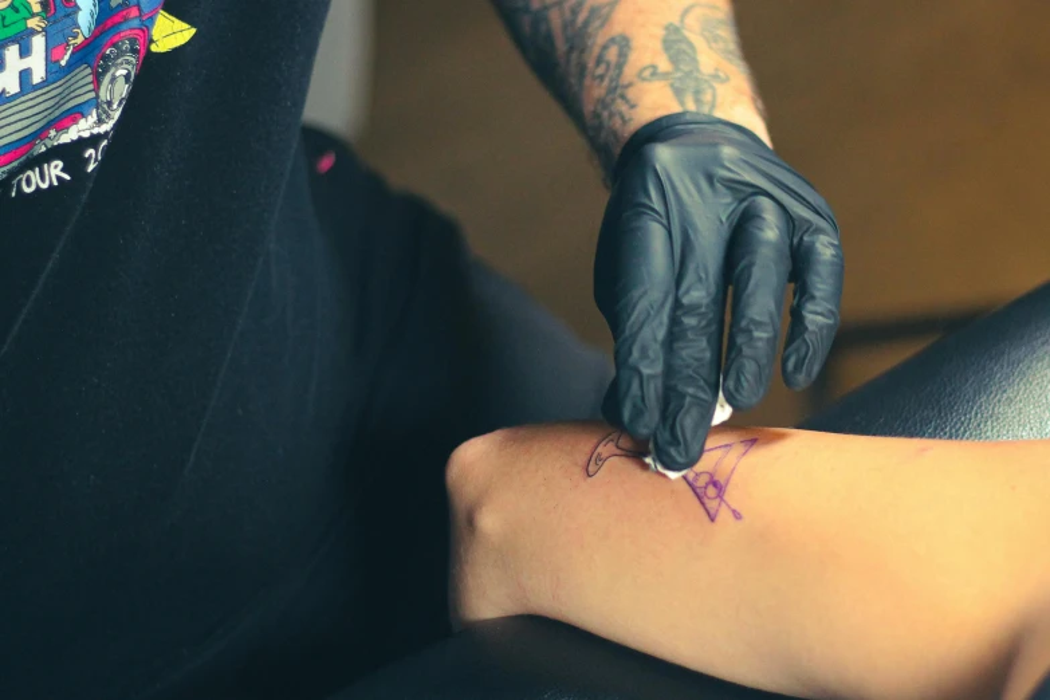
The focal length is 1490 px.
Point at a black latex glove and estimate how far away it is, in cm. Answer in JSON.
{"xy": [691, 266], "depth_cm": 78.1}
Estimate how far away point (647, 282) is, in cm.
76.6
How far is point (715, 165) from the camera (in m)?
0.785
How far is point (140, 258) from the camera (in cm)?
78.0
